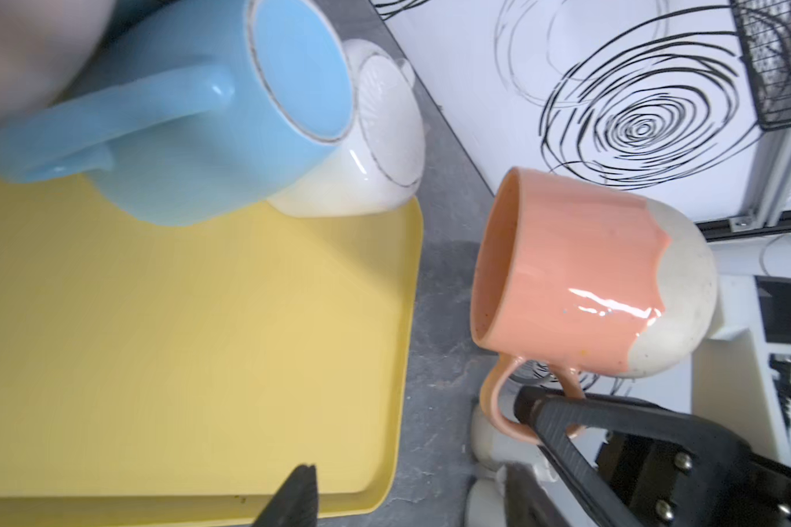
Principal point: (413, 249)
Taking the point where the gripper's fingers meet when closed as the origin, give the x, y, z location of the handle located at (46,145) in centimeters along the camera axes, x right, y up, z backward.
-11.3, 8.4, -2.7
